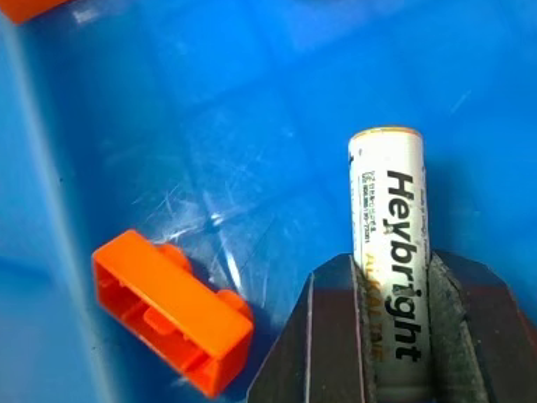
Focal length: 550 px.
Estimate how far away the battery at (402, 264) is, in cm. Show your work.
Physical size ≈ 1.2 cm
Edges: (359, 267), (428, 263)
Size in pixels = sqrt((428 - 359)^2 + (267 - 263)^2) = 69 px
Depth = focal length * physical size / size in pixels = 550 * 1.2 / 69 = 9.6 cm
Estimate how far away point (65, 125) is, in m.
0.125
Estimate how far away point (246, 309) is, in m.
0.106
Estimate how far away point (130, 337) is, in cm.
11.1
